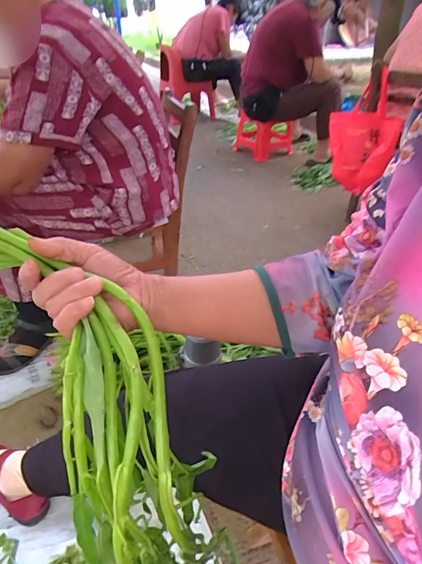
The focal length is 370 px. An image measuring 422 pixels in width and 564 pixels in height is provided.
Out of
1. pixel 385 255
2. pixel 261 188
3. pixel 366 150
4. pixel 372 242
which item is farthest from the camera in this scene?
pixel 261 188

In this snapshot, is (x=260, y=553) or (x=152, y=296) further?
(x=260, y=553)

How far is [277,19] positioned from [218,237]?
131.3 centimetres

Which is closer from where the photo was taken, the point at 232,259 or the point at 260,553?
the point at 260,553

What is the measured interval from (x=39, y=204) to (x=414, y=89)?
49.14 inches

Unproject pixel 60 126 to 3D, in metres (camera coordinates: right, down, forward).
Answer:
(-0.310, -0.319, 0.771)

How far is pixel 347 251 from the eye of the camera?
341mm

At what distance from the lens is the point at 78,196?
33.67 inches

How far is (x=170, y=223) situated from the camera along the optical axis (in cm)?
105.5

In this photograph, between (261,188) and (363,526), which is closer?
(363,526)

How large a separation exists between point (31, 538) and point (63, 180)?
716mm

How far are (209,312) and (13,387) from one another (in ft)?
2.553

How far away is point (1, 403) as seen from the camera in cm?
89.0

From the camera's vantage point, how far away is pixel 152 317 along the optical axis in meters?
0.354

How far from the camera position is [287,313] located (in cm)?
35.9

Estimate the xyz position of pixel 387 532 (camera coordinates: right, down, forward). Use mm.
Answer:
(108, 153, 229)

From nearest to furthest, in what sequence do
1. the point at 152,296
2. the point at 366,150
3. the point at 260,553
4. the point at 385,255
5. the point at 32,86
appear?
the point at 385,255, the point at 152,296, the point at 260,553, the point at 32,86, the point at 366,150

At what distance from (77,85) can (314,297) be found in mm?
693

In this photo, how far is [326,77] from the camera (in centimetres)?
201.0

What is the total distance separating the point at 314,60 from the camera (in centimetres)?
193.5

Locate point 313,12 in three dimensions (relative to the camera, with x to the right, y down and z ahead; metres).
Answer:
(0.537, -1.408, 1.957)

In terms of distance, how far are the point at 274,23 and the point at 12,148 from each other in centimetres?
179.5

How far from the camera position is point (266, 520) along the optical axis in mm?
417
